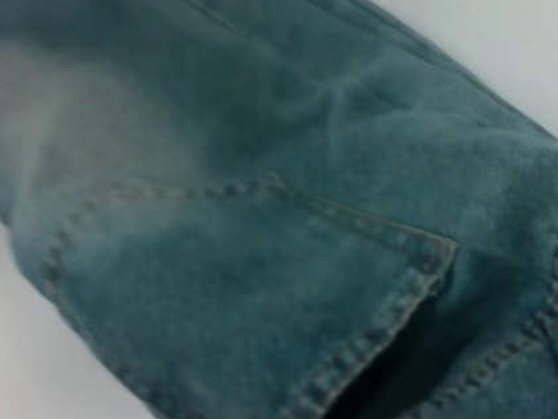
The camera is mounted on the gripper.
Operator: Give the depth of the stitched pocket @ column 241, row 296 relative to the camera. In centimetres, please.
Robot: About 27 centimetres from the camera.
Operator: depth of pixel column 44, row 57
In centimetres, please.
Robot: I'd say 37 centimetres.
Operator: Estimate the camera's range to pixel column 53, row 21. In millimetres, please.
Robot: Around 385 millimetres.
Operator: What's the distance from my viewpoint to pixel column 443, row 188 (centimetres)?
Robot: 28 centimetres, roughly.
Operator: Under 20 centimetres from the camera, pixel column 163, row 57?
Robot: No
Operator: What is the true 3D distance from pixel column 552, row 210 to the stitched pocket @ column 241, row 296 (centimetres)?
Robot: 10 centimetres
